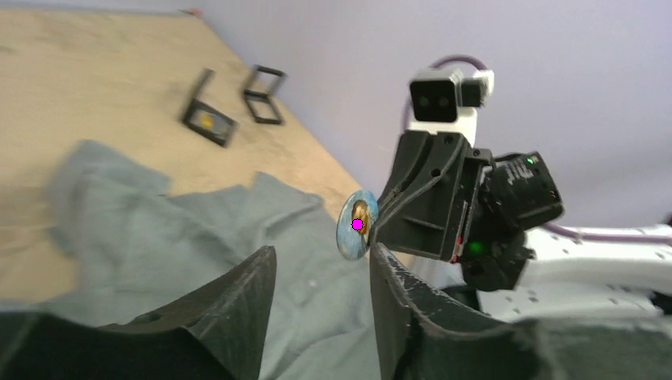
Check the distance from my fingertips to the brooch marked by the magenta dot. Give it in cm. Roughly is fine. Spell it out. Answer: Six centimetres.
